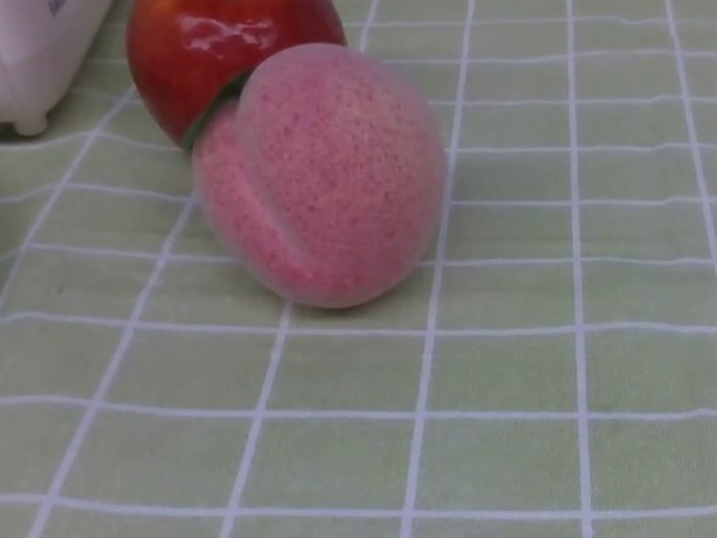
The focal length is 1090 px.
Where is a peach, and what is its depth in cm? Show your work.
Position in the image: (318, 154)
Edges: (248, 268), (409, 81)
Size in pixels = √((409 - 248)² + (268 - 81)²) = 247 px
Actual size ≈ 7.6 cm
Depth = focal length · actual size / size in pixels = 1090 · 7.6 / 247 = 33.5 cm
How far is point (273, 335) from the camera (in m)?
0.351
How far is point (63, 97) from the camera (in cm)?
45.1
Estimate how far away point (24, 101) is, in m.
0.423
